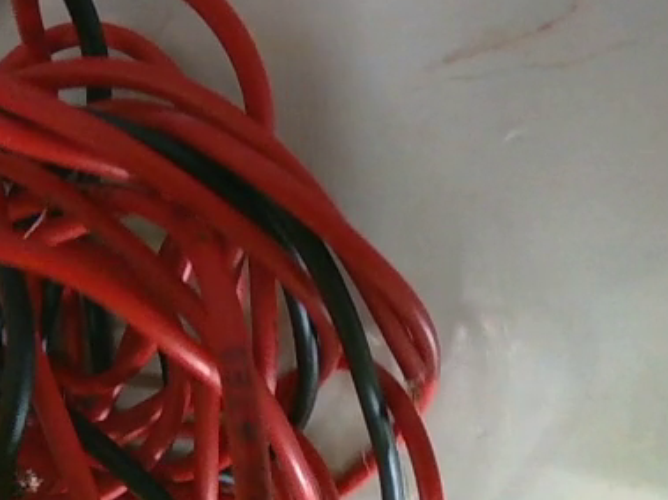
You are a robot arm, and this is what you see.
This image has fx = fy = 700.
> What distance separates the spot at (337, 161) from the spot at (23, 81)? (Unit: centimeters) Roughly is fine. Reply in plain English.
I get 4 cm.
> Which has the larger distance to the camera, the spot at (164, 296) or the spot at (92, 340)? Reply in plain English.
The spot at (92, 340), it's more distant.
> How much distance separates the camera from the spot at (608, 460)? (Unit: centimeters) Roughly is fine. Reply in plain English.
That's 10 cm.
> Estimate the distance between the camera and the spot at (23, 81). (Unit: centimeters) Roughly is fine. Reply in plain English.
Approximately 9 cm.
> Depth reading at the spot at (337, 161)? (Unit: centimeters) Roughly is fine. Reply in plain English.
10 cm or so.
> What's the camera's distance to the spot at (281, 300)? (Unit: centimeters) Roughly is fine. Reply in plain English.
That's 10 cm.
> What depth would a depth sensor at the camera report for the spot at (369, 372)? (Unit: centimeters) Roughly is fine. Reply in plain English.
I'd estimate 9 cm.
